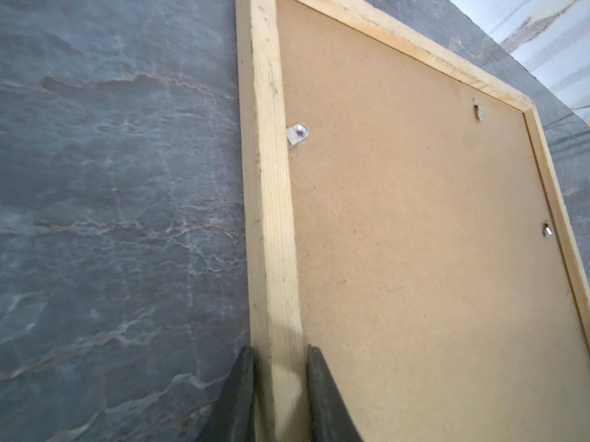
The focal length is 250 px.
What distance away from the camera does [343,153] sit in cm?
13.5

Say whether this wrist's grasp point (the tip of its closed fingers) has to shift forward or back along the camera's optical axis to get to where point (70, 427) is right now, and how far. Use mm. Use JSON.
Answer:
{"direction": "back", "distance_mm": 24}

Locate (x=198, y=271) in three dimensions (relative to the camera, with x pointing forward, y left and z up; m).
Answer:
(0.096, 0.038, -0.019)

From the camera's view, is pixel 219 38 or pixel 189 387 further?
pixel 219 38

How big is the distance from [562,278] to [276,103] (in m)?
0.312

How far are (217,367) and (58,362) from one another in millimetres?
49

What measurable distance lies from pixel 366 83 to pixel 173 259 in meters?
0.147

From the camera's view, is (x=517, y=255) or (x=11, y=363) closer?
(x=11, y=363)

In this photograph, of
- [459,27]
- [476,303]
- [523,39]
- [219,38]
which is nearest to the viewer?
[219,38]

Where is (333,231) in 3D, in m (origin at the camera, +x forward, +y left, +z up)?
(0.122, -0.019, -0.005)

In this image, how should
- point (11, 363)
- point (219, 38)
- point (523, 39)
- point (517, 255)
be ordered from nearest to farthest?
point (11, 363) < point (219, 38) < point (517, 255) < point (523, 39)

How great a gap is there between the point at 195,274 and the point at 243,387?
43mm

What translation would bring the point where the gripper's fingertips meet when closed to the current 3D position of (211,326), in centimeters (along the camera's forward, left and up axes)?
(0.1, 2.7, 1.1)

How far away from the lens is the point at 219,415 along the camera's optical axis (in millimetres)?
62

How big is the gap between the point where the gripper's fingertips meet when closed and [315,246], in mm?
47

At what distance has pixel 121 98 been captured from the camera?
0.307ft

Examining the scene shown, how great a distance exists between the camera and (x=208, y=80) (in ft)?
0.374

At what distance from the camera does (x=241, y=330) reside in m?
0.100

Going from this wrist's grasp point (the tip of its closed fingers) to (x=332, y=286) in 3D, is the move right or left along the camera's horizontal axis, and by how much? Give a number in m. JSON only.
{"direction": "right", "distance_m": 0.023}

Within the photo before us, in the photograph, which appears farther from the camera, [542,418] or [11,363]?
[542,418]

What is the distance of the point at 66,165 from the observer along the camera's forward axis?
0.265 feet

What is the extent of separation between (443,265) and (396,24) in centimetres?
15.9

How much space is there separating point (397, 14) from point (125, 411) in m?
0.302

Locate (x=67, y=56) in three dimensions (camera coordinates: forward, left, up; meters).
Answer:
(0.087, 0.086, 0.058)

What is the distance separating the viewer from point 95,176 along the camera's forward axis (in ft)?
0.278

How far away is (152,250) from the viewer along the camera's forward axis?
8.9cm

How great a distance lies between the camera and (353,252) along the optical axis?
0.411 ft
